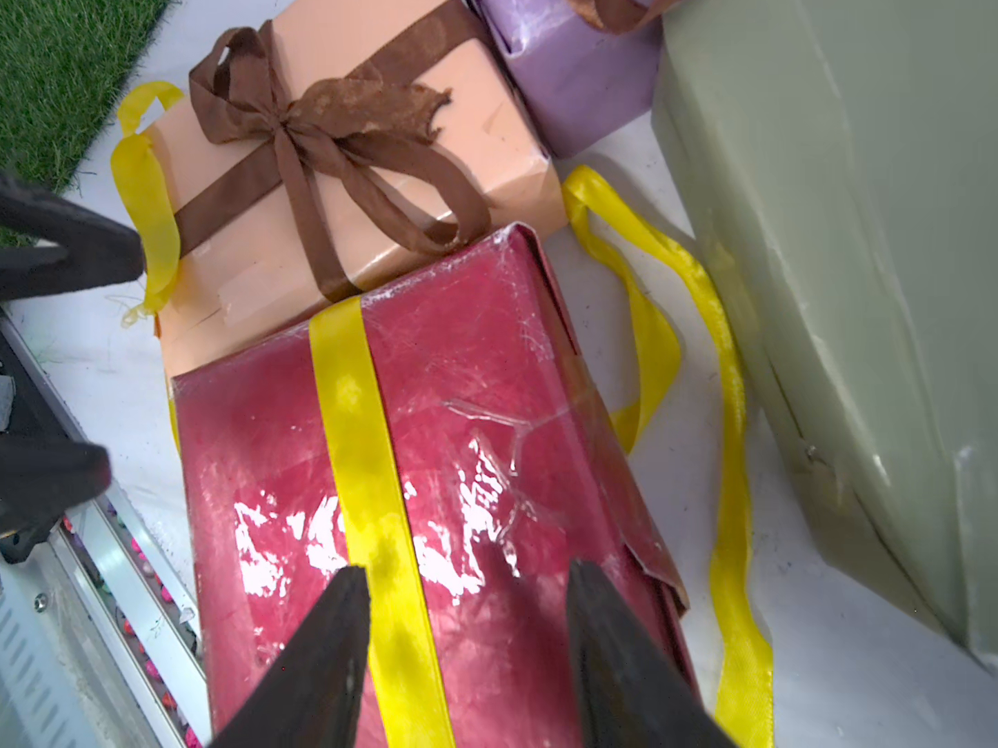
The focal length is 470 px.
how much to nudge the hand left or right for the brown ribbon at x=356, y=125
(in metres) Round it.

0.04 m left

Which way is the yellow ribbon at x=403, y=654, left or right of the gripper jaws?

Left

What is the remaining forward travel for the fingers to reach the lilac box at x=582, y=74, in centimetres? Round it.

Approx. 12 cm

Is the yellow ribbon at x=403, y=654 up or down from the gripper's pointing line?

Down

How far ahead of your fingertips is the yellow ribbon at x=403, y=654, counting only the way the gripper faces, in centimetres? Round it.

Approx. 1 cm

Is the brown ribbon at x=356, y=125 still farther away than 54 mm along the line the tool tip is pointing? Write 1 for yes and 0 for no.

1

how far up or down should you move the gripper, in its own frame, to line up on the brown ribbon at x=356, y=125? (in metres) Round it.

0.07 m up

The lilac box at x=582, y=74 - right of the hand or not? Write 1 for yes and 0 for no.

1

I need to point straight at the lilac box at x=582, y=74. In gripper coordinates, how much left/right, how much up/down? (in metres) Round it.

0.04 m right and 0.09 m up

